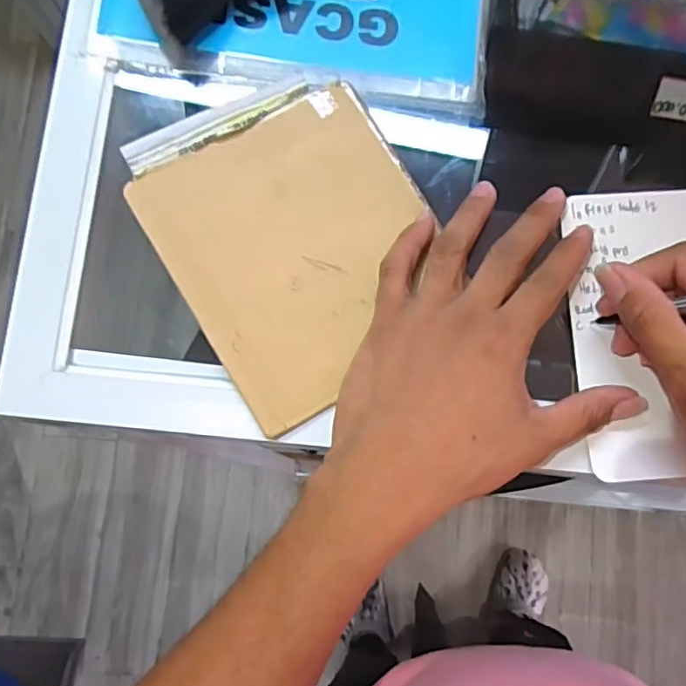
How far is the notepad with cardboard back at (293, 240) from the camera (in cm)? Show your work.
Edges: (162, 129), (329, 410)
Real size ≈ 17.5 cm
Size in pixels = √((329 - 162)² + (410 - 129)²) = 327 px
Focal length ≈ 610 px
Depth = focal length × real size / size in pixels = 610 × 17.5 / 327 = 32.6 cm
